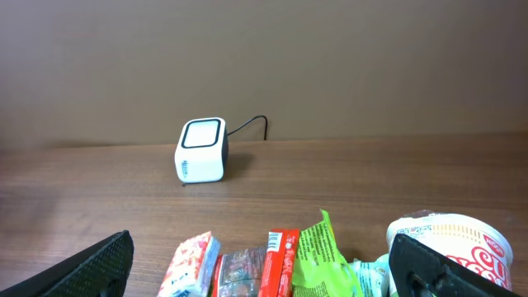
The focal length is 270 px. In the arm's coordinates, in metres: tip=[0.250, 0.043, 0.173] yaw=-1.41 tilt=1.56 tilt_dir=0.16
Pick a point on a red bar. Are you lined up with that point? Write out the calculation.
Red bar: at (279, 263)
Spot straight below the gripper: below the picture
Gap right in the picture ≈ 0.001 m
Gap up in the picture ≈ 0.119 m
Picture right, in the arm's axes = (cos(yaw), sin(yaw)) = (cos(-1.41), sin(-1.41)) = (0.160, -0.987)
Picture up, in the arm's axes = (-sin(yaw), cos(yaw)) = (0.987, 0.160)
Move = gap right · picture right + gap up · picture up = 0.001 · (0.160, -0.987) + 0.119 · (0.987, 0.160) = (0.118, 0.018) m
Goal = tip + move = (0.250, 0.043) + (0.118, 0.018) = (0.368, 0.061) m
Distance to move = √(0.118² + 0.018²) = 0.119 m
Lined up (within 0.02 m)? 0.119 ≥ 0.02, so no
